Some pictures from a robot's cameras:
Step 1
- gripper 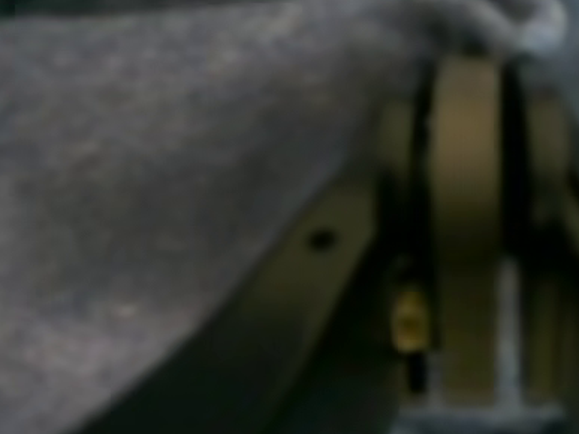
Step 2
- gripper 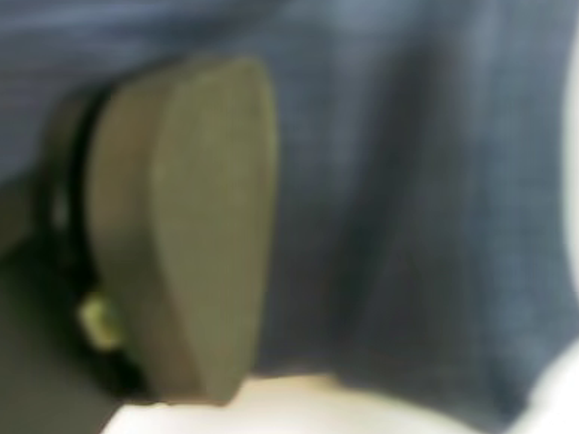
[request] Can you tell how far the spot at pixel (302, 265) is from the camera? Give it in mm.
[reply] 194
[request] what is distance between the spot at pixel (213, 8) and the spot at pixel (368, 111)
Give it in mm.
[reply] 41
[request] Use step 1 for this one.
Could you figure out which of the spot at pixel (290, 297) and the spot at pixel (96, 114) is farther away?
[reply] spot at pixel (96, 114)
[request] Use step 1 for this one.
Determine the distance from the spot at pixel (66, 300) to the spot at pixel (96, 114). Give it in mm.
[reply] 29
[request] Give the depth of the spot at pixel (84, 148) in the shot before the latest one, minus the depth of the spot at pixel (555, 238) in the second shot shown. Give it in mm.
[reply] -57
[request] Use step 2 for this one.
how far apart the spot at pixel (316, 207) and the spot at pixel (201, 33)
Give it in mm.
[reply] 46
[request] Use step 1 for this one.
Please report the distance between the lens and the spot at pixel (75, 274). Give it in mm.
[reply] 137
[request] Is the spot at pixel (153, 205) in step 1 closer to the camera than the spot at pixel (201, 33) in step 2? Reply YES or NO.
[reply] YES
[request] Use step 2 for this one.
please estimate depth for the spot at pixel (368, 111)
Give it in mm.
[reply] 192
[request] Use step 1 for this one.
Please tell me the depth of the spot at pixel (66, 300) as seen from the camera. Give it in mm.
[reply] 138
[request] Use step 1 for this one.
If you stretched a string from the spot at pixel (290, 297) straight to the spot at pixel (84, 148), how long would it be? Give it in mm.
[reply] 63
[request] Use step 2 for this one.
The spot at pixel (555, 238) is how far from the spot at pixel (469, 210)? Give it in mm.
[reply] 23
